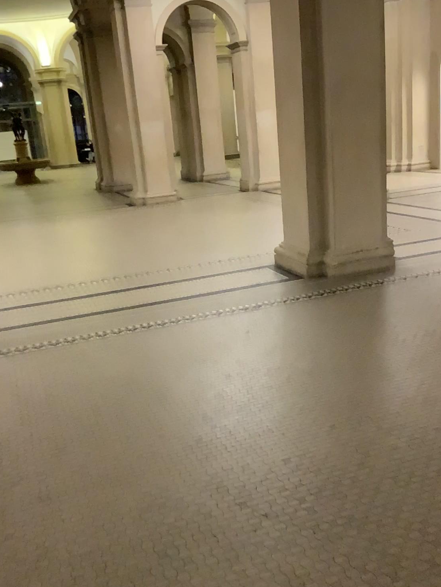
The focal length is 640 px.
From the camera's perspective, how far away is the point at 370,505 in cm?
258

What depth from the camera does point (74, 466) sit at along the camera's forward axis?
3.10 m

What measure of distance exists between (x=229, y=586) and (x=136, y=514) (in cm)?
60

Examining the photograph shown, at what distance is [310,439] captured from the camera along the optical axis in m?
3.14

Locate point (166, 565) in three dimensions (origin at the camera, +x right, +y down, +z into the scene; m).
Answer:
(-0.20, 1.00, 2.32)

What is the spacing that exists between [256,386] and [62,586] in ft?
5.89

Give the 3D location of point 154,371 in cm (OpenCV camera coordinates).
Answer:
(-43, 51, 419)

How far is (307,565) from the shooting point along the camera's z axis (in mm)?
2266

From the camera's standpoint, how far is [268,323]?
4900 millimetres

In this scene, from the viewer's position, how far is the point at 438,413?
10.8 ft

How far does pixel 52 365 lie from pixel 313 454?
7.22 feet

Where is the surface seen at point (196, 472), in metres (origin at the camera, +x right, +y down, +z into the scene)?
(-0.11, 0.84, 2.95)

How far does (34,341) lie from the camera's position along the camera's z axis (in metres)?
4.88

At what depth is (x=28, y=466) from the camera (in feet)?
10.3

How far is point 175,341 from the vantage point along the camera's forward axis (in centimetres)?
469

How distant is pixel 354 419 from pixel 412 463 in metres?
0.50
